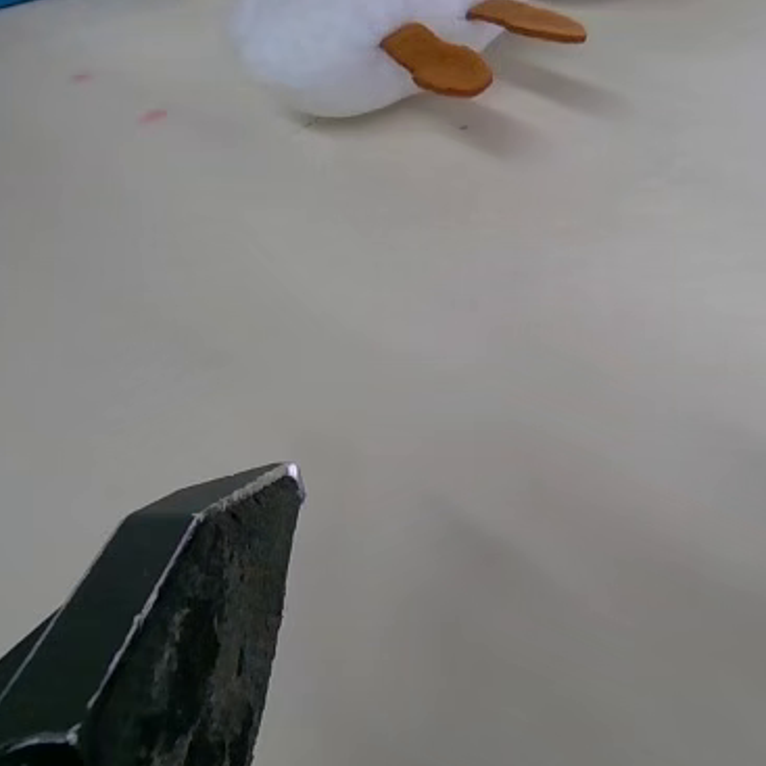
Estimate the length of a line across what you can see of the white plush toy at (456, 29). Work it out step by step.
Actual span: about 9.6 cm
Edges: (232, 29), (583, 29)
Span in the image = 583 - 232 = 351 px
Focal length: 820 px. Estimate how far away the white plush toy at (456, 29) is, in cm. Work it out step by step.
Distance from the camera = focal length * actual span / span in the image = 820 * 9.6 / 351 = 22.4 cm
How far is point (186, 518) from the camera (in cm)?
7.1
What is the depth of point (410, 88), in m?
0.234
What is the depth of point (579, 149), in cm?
22.5
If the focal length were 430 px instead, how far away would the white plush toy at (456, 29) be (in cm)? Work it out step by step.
Distance from the camera = focal length * actual span / span in the image = 430 * 9.6 / 351 = 11.8 cm
